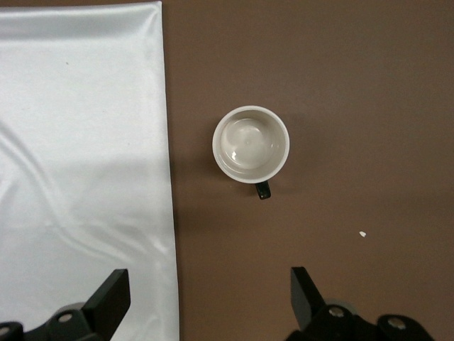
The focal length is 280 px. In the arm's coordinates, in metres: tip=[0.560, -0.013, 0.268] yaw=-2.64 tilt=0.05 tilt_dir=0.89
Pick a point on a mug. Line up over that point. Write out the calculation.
Mug: pixel (251, 145)
Where the gripper would land: (227, 186)
Offset right in the image ≈ 0.037 m
Offset up in the image ≈ 0.064 m
Image right, in the arm's axes = (cos(yaw), sin(yaw)) = (cos(-2.64), sin(-2.64)) = (-0.877, -0.481)
Image up, in the arm's axes = (-sin(yaw), cos(yaw)) = (0.481, -0.877)
Move = offset right × image right + offset up × image up = 0.037 × (-0.877, -0.481) + 0.064 × (0.481, -0.877) = (-0.002, -0.074) m
Goal = tip + move = (0.560, -0.013) + (-0.002, -0.074) = (0.558, -0.087) m
Distance to move = √((-0.002)² + (-0.074)²) = 0.074 m
Lined up before the move (within 0.02 m)? 0.074 ≥ 0.02, so no
